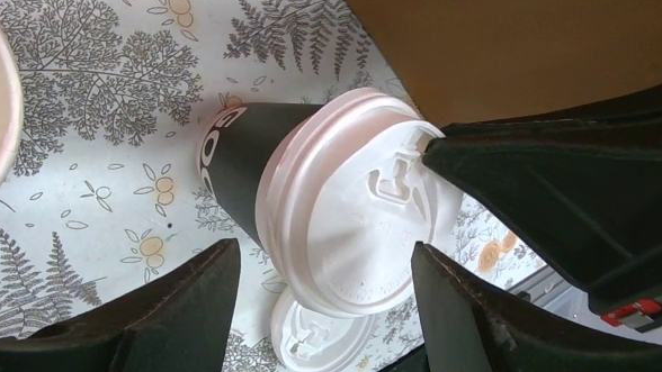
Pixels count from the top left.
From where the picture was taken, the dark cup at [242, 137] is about 20.6 cm away.
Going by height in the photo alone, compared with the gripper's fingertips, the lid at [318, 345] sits lower.
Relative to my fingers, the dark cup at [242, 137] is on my left.
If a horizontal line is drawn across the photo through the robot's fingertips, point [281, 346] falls below it.
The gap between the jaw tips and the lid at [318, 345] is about 21.2 cm.
